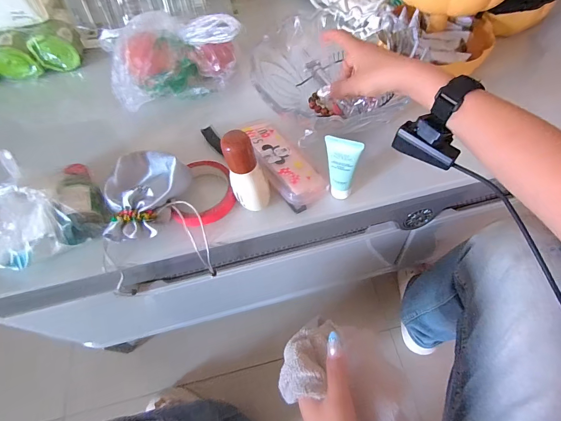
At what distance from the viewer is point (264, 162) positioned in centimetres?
43.4

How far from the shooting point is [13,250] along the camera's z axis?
1.348 ft

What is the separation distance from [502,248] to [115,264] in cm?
47.6

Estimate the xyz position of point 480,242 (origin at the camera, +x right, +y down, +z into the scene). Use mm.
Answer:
(266, 42, 394)

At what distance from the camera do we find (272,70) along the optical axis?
19.07 inches

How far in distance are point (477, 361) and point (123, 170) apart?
50.6cm

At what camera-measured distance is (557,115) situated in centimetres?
94.4

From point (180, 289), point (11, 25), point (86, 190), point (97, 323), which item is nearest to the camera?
point (86, 190)

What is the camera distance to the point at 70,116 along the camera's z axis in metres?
0.680

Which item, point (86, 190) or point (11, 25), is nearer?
point (86, 190)

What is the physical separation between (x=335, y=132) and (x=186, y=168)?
20.9 centimetres

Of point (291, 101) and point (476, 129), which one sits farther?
point (291, 101)

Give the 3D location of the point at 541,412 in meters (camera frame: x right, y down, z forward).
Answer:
(0.273, 0.211, 0.300)

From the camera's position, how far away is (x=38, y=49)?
0.591 m

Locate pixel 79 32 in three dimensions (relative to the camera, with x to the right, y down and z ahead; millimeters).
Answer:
(-362, -325, 635)

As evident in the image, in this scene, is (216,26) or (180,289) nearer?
(216,26)

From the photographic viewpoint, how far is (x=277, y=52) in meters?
0.485

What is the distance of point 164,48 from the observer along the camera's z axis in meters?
0.534

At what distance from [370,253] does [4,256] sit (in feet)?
2.398

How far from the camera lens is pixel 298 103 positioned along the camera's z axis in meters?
0.480

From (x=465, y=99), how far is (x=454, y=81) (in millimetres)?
27

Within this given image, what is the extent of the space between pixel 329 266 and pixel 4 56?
2.654 ft

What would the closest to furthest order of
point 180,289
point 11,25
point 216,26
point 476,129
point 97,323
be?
point 476,129 < point 216,26 < point 11,25 < point 97,323 < point 180,289
